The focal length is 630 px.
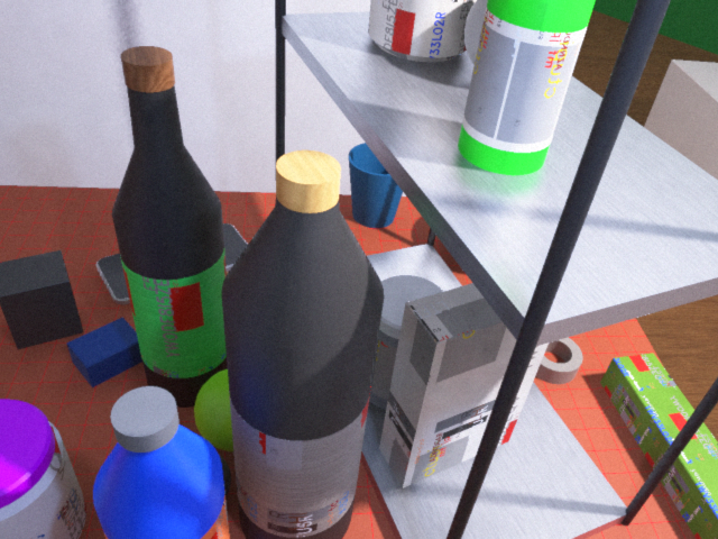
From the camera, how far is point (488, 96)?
1.083 ft

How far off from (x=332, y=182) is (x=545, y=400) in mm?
381

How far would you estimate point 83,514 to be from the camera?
18.51 inches

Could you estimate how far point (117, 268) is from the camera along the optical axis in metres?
0.678

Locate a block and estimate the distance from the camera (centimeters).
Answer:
[37, 299], 57.3 centimeters

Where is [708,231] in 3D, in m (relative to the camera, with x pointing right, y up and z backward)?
(0.186, 0.020, -0.326)

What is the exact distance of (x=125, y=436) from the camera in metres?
0.304

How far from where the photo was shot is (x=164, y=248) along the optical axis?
44.6 centimetres

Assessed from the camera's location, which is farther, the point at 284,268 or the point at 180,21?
the point at 180,21

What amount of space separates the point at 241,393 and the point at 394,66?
25.1 cm

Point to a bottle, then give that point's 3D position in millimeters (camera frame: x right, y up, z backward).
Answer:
(169, 237), at (-130, 22, -442)

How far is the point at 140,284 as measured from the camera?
0.473 meters

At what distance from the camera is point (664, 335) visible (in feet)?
5.353

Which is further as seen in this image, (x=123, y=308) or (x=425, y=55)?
(x=123, y=308)

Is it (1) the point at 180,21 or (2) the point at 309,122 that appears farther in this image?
(2) the point at 309,122

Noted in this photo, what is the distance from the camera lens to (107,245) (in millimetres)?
718

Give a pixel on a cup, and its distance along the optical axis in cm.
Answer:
[371, 189], 73.7 cm

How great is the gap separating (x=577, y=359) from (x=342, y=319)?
0.379 meters

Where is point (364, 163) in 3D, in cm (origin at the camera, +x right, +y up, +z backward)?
(0.7, 13.2, -78.5)

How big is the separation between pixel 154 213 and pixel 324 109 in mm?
592
